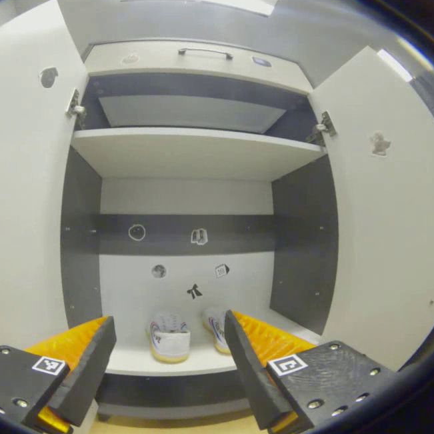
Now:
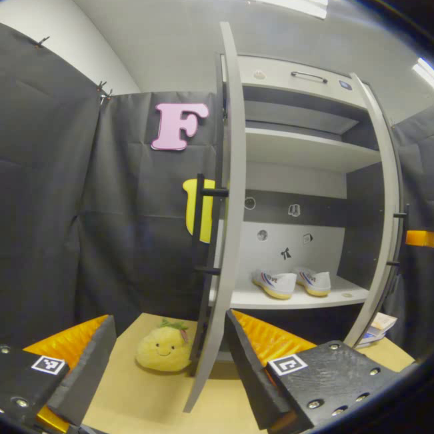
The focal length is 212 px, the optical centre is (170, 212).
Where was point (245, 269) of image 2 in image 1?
[139, 315]
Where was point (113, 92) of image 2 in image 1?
hidden
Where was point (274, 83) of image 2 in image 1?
[151, 64]
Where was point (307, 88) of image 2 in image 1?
[202, 66]
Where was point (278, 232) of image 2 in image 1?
[179, 266]
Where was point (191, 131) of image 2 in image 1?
hidden
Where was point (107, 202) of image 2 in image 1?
out of view
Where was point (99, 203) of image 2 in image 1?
out of view
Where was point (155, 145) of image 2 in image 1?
hidden
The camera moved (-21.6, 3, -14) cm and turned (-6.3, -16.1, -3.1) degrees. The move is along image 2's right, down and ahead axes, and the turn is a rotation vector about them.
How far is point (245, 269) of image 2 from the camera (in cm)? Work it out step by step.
Match in image 1: (139, 315)
Lens distortion: too large to triangulate
Depth ≈ 73.0 cm
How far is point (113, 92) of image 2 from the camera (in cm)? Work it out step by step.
Match in image 1: hidden, so can't triangulate
Depth ≈ 115.8 cm
